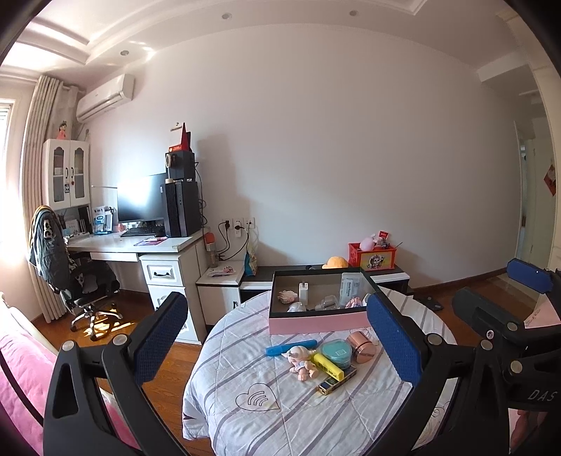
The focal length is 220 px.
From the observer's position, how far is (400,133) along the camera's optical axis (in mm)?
1465

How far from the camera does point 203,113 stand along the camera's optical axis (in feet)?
4.951

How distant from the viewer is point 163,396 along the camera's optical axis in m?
0.808

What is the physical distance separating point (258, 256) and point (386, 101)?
5.606 ft

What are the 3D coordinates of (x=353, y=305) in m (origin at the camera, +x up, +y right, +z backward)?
(-0.171, 0.179, -0.452)

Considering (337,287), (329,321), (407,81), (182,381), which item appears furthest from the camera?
(407,81)

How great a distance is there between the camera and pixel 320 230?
163.9cm

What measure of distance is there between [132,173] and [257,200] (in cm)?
121.7

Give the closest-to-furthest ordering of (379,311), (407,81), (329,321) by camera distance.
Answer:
(379,311)
(329,321)
(407,81)

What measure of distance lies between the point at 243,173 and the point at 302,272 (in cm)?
113.5

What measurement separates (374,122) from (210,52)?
5.174 feet

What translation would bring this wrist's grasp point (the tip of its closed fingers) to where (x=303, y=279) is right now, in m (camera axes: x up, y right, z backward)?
(-0.116, 0.086, -0.528)

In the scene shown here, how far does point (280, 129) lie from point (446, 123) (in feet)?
5.352

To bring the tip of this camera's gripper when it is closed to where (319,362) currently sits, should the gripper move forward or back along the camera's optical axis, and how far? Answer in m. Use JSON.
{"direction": "forward", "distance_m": 0.192}

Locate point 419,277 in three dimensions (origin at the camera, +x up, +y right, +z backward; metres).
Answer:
(-0.438, 1.355, -1.680)

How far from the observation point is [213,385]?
0.953ft

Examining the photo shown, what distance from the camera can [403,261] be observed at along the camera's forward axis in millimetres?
1658

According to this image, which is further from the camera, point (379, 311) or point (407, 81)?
point (407, 81)

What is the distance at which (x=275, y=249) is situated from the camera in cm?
168.1

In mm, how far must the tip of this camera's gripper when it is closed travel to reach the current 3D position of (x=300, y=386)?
279

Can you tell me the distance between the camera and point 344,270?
2.145ft

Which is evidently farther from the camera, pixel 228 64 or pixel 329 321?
pixel 228 64

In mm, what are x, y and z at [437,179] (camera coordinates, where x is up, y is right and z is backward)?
(467, 1456, -1508)

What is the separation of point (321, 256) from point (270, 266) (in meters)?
0.416

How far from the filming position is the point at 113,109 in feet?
4.943

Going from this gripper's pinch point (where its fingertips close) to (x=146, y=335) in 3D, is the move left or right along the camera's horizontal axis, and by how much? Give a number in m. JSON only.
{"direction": "left", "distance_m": 0.052}
